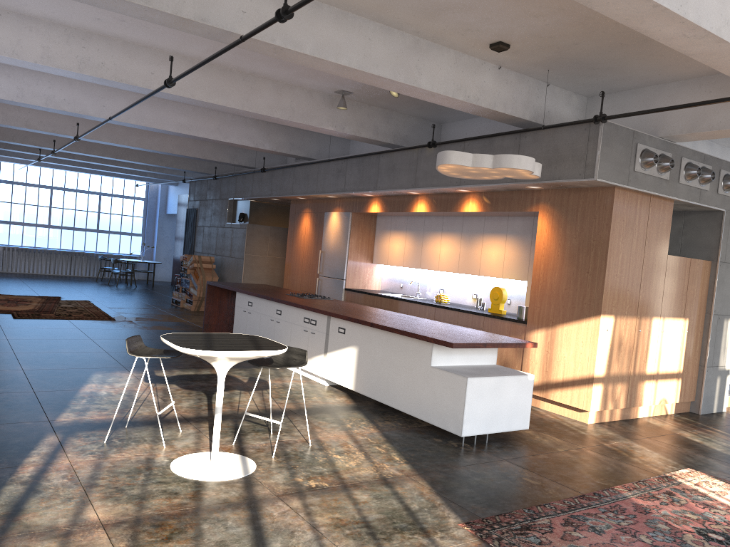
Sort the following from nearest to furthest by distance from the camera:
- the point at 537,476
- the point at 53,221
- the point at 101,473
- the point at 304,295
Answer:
the point at 101,473
the point at 537,476
the point at 304,295
the point at 53,221

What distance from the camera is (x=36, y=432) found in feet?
16.8

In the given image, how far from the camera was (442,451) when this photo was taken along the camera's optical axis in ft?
18.6

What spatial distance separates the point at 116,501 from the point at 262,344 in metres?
1.41

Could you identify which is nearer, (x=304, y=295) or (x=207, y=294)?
(x=304, y=295)

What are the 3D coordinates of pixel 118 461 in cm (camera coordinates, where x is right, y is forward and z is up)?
(-201, 465, -128)

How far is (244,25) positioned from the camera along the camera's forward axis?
5.43 m

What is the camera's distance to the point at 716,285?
829 cm

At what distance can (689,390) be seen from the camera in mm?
8352

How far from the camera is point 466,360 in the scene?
6.47 meters

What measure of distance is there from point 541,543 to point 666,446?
3255 millimetres

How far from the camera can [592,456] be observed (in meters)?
5.94

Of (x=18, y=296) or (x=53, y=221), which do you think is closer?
(x=18, y=296)

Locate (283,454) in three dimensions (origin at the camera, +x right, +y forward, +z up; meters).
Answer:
(-0.88, 5.15, -1.37)

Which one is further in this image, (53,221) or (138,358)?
(53,221)

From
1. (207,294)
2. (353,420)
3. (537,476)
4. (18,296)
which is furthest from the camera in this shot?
(18,296)

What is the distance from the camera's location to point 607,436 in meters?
6.76

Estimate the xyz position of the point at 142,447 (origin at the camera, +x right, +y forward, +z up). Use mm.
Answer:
(-1973, 4992, -1269)

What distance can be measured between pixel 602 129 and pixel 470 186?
6.67 feet

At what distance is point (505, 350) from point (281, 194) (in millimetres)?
6543

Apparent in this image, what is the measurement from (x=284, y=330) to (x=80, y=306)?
268 inches

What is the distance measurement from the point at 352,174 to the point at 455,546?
7.79 metres

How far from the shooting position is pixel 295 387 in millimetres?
7660
